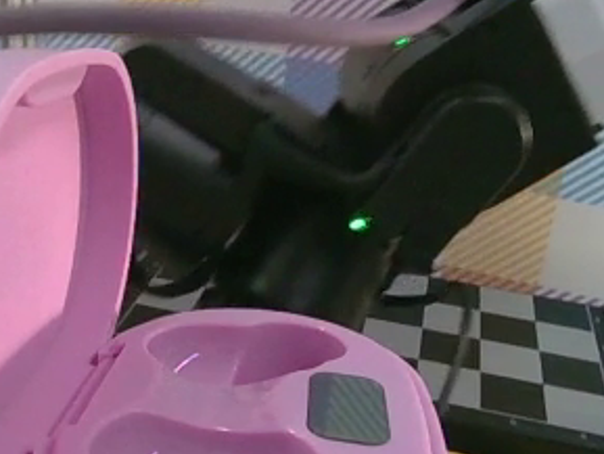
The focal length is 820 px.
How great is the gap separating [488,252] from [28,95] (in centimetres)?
73.3

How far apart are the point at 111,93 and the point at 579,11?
0.184 meters

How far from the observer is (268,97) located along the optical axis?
27.6 cm

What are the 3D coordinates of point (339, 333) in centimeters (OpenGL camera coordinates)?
(0.5, -1.4, -10.7)

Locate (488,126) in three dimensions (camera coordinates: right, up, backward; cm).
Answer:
(5.3, 2.9, -24.1)

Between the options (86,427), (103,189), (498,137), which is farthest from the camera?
(498,137)

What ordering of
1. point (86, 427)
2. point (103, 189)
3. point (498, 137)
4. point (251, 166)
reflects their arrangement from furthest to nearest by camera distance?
point (251, 166)
point (498, 137)
point (103, 189)
point (86, 427)

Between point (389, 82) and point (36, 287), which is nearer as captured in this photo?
point (36, 287)

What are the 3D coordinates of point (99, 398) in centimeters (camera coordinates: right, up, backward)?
(-2.1, -1.8, -8.5)

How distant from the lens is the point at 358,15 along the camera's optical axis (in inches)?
29.05

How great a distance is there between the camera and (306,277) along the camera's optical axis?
27.2 cm

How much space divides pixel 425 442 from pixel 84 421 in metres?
0.034

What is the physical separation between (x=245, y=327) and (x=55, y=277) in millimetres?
25

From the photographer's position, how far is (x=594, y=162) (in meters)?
0.725

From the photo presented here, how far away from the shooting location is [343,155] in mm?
276

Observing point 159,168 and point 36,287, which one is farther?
point 159,168

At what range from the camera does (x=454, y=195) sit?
25.2 cm

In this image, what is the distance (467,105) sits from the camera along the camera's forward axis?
0.238 metres

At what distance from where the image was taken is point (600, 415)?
518 millimetres

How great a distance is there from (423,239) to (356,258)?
1.06 inches

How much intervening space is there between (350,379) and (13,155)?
45 millimetres

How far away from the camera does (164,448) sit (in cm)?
8.1
